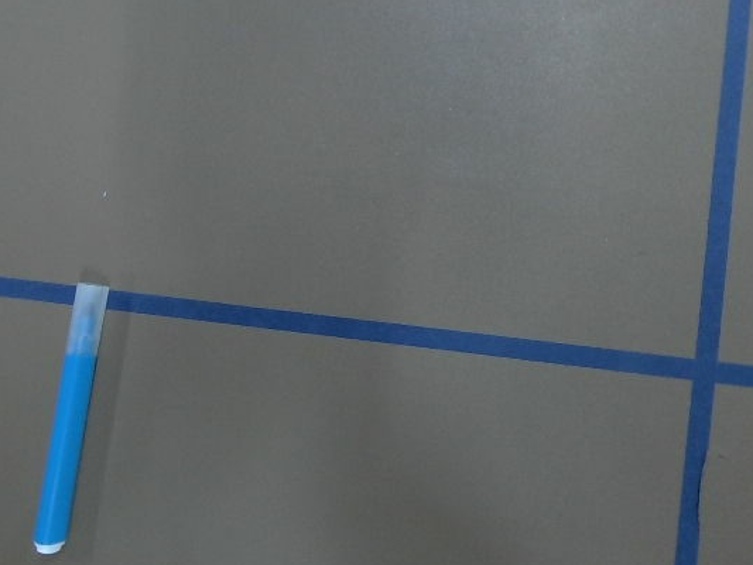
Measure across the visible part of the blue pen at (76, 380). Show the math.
Physical size ~ 13.1 cm
Endpoints: (48, 552), (93, 285)
Size in the image = sqrt((93 - 48)**2 + (552 - 285)**2) = 271 px
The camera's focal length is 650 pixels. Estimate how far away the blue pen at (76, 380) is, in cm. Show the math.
Depth = focal length * physical size / size in the image = 650 * 13.1 / 271 = 31.4 cm
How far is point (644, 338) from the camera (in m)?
0.307
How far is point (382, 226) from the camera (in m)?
0.321
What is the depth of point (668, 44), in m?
0.313
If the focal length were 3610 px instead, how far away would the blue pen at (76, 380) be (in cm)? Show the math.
Depth = focal length * physical size / size in the image = 3610 * 13.1 / 271 = 174.5 cm
